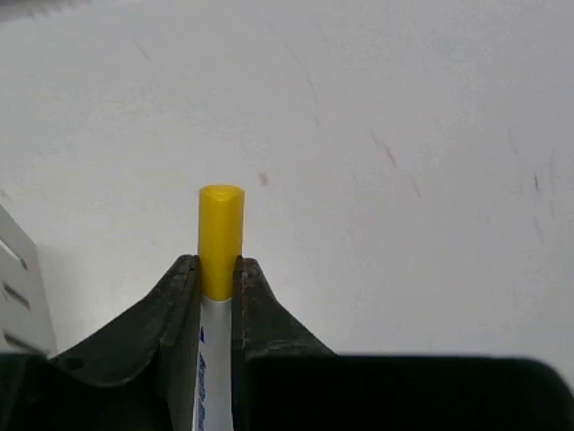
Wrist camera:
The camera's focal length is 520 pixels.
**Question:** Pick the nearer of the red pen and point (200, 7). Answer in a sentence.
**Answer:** I can't spot any red pen.

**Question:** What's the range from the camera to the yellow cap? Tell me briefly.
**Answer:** Estimated at 5.4 inches.

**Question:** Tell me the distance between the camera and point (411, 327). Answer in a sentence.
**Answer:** It's roughly 15.6 inches from the lens.

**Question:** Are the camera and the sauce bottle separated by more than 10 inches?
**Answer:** I don't see the sauce bottle anywhere in the frame.

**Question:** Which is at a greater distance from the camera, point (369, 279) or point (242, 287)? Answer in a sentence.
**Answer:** Point (369, 279) is further away.

